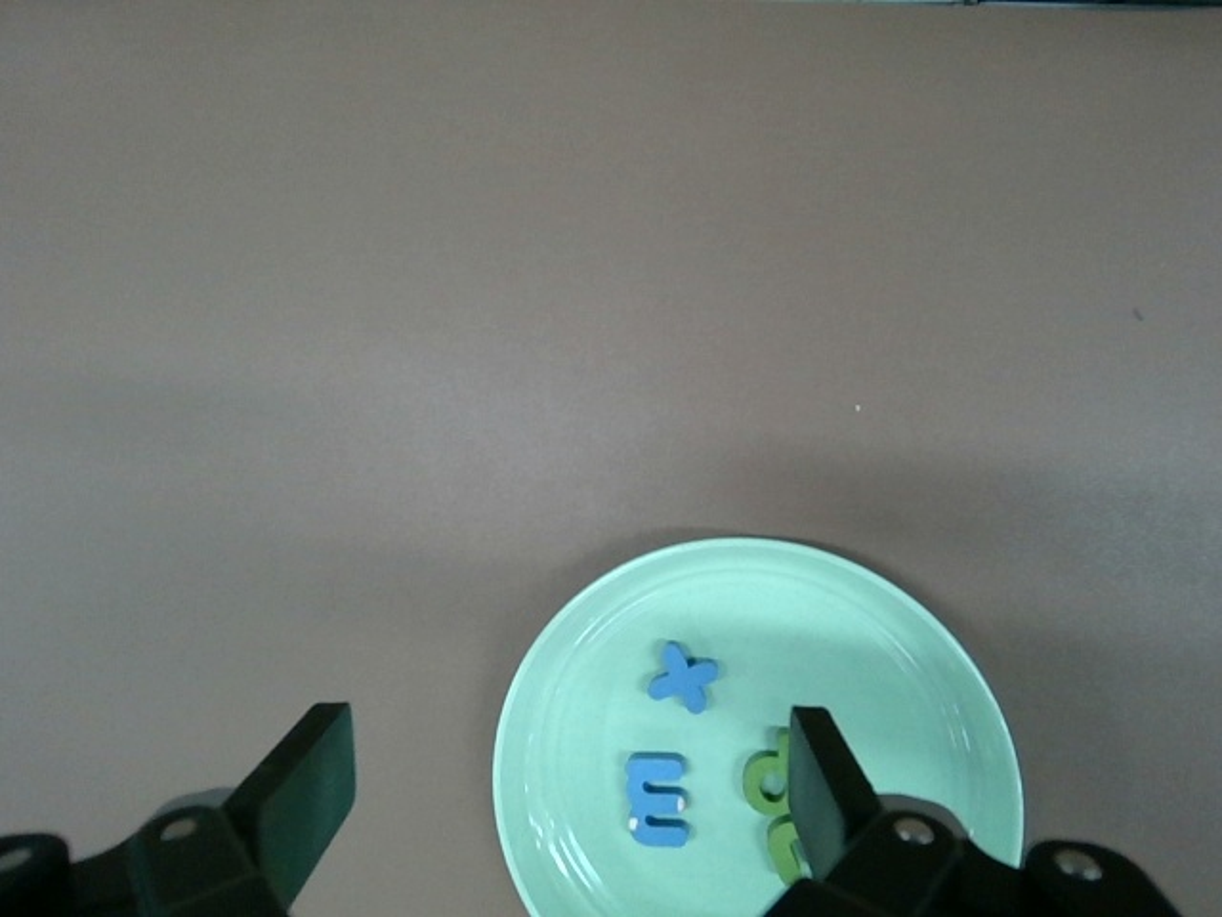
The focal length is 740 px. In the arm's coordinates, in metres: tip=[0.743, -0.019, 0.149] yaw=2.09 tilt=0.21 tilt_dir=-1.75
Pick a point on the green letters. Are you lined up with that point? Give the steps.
Green letters: pixel (766, 778)
Going straight down, the gripper lands at: (650, 630)
Gap right in the picture ≈ 0.046 m
Gap up in the picture ≈ -0.061 m
Picture right, in the arm's axes = (cos(yaw), sin(yaw)) = (cos(2.09), sin(2.09)) = (-0.496, 0.868)
Picture up, in the arm's axes = (-sin(yaw), cos(yaw)) = (-0.868, -0.496)
Move = gap right × picture right + gap up × picture up = 0.046 × (-0.496, 0.868) + (-0.061) × (-0.868, -0.496) = (0.030, 0.070) m
New position = tip + move = (0.743, -0.019) + (0.030, 0.070) = (0.773, 0.051) m
Distance to move = √(0.030² + 0.070²) = 0.076 m
Lined up (within 0.02 m)? 0.076 ≥ 0.02, so no
